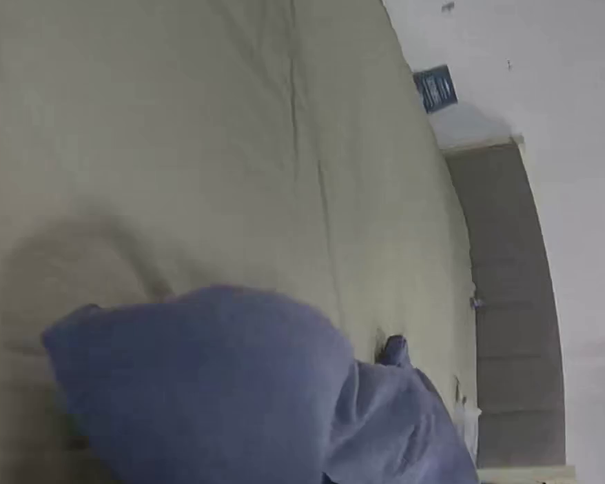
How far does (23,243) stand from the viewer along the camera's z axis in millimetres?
80

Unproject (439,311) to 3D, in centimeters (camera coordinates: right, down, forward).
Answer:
(24.4, 11.8, 66.2)

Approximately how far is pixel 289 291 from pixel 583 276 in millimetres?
2312

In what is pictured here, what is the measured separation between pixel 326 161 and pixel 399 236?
20.3cm

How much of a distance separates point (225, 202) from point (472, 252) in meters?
1.212

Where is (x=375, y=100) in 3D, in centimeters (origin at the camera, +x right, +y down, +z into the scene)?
(9.1, -17.6, 46.5)

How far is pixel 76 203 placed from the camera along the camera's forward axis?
97 millimetres

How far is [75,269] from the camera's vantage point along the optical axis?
0.093 metres

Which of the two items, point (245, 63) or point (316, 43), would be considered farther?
point (316, 43)

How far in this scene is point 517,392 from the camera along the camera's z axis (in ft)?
3.159

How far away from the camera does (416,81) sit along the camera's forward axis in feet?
4.124

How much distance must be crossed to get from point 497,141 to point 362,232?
1.343 metres

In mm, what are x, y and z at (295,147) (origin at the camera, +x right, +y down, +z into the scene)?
(-3, -57, 232)

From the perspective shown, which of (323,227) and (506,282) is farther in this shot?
(506,282)

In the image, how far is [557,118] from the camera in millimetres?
1298

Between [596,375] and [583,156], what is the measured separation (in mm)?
1407

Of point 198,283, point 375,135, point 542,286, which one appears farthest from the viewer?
point 542,286

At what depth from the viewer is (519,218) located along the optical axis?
3.954 feet

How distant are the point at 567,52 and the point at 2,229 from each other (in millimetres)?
1501

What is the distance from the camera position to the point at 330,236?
259 mm

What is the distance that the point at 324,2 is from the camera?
360 mm

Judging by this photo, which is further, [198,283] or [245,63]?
[245,63]

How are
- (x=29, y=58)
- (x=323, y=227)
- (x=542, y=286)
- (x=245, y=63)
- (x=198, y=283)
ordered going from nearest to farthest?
(x=29, y=58), (x=198, y=283), (x=245, y=63), (x=323, y=227), (x=542, y=286)
